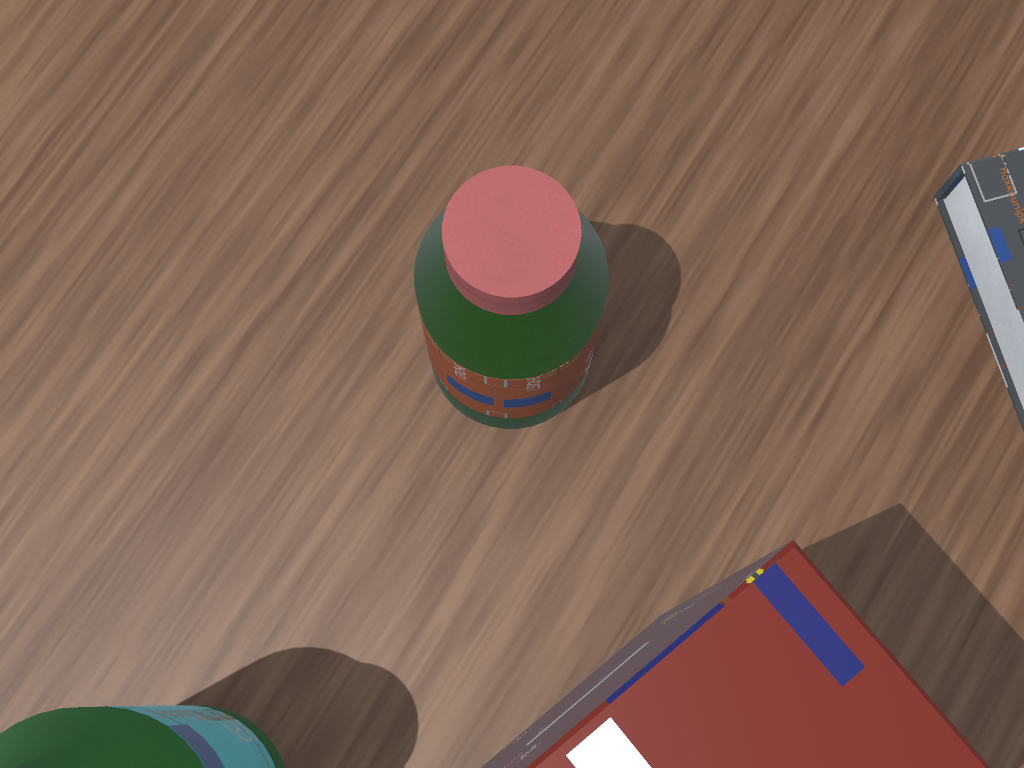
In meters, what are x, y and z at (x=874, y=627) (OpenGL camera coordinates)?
(0.099, -0.067, -0.359)

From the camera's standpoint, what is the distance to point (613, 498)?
36.8cm

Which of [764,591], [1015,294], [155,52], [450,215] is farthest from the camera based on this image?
[155,52]

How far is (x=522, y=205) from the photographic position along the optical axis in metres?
0.283

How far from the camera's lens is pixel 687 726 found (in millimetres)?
185

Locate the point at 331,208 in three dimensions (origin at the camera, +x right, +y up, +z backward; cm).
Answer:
(-5.3, 5.2, -38.8)

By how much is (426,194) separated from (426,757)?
16.0 cm

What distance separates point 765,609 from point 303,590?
197mm

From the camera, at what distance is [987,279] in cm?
37.3

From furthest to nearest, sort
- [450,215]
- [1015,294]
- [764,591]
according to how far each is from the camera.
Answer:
[1015,294] > [450,215] > [764,591]

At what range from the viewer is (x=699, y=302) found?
381mm

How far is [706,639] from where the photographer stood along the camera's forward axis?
18.8 cm

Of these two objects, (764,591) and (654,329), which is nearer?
(764,591)

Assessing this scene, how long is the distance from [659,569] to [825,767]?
0.587 ft

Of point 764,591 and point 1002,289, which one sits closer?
point 764,591

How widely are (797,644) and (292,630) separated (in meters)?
0.200

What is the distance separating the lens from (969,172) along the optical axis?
364 millimetres

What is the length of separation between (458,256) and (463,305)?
0.69 inches

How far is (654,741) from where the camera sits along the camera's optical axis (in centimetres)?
18.5

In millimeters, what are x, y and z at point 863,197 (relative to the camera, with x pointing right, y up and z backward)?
(104, 55, -389)

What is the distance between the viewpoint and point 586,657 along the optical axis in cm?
35.7

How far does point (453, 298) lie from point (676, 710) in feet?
0.437
